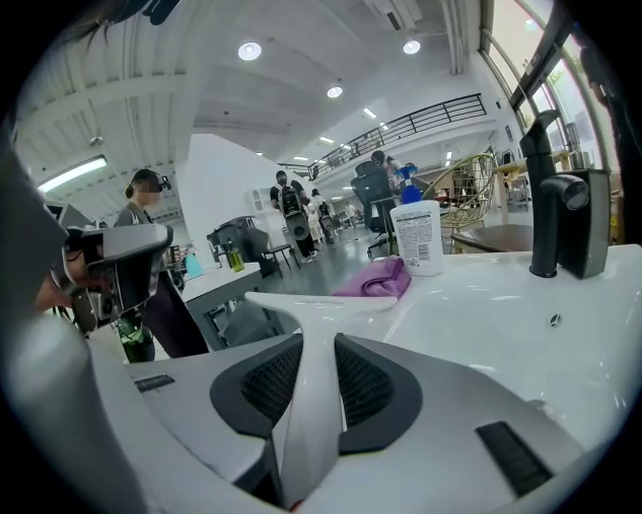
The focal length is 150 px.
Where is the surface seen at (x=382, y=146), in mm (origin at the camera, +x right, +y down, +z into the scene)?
(2095, -3753, 4288)

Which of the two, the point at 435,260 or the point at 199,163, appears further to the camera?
the point at 199,163

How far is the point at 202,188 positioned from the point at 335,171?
4.887 meters

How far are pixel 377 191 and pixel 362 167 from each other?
1.039ft

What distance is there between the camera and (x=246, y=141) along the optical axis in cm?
547.5

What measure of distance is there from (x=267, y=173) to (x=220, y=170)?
4.057 ft

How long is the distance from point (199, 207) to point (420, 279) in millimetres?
3179

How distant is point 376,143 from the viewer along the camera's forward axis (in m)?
4.439

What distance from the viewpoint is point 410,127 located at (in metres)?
3.770

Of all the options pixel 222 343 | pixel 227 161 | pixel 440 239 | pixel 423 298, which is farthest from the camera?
pixel 227 161

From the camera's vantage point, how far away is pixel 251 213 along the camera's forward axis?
10.307ft

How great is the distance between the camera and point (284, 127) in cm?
530.4

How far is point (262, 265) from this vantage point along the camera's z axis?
2352mm

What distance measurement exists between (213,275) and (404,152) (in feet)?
19.162

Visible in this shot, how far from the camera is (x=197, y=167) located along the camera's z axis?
85.50 inches

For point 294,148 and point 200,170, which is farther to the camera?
point 294,148

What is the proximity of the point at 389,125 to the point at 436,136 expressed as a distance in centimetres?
199.7

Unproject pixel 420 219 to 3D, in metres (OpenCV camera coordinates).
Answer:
(0.143, -0.054, 0.193)

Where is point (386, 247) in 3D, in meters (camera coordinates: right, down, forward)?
(0.958, -0.132, 2.108)

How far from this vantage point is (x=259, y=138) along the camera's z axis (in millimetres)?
5553

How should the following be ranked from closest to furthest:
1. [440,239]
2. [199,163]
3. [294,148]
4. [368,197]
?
[440,239]
[368,197]
[199,163]
[294,148]

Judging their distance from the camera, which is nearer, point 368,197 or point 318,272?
point 368,197

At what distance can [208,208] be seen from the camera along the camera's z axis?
7.734 ft
